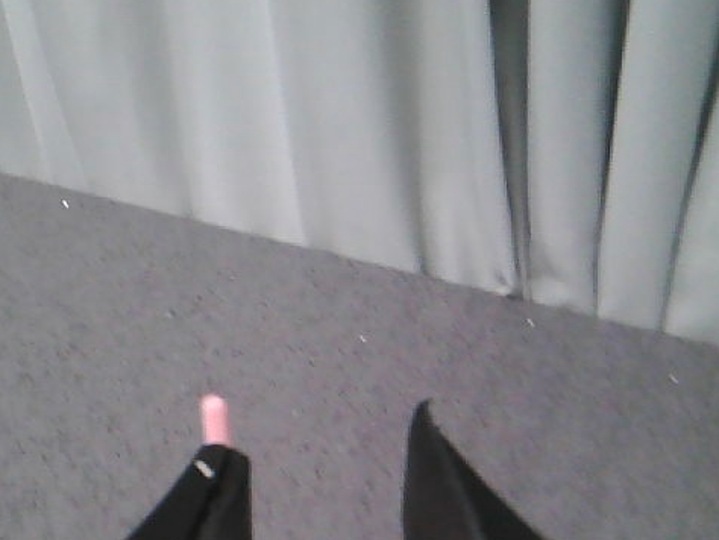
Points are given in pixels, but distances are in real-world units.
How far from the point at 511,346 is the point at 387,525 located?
192 millimetres

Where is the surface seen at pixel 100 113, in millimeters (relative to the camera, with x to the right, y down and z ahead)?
(-249, -151, 712)

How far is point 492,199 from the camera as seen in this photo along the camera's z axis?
57.6 cm

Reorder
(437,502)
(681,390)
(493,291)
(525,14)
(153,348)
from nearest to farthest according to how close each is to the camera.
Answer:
(437,502)
(525,14)
(681,390)
(153,348)
(493,291)

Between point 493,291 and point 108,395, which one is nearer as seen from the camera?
point 108,395

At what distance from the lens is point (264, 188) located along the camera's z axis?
0.689 meters

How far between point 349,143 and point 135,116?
223 millimetres

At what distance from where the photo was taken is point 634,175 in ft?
1.743

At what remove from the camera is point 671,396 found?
1.754 feet

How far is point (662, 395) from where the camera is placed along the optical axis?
1.758 ft

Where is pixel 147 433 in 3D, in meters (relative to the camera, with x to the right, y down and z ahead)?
(-0.146, 0.112, 0.505)

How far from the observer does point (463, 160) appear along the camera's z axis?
1.959 ft

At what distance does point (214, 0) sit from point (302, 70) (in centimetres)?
9.3

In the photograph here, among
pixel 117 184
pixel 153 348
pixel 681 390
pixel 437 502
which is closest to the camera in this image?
pixel 437 502

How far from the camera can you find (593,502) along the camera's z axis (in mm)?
459

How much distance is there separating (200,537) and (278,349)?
1.631 ft

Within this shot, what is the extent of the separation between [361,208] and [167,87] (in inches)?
8.34

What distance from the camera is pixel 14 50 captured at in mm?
715

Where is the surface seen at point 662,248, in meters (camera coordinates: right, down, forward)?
(0.216, -0.015, 0.555)

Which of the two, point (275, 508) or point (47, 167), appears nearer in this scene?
point (275, 508)

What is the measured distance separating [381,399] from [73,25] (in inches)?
17.07

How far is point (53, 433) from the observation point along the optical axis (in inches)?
19.93

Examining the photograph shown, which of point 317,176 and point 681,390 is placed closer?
point 681,390
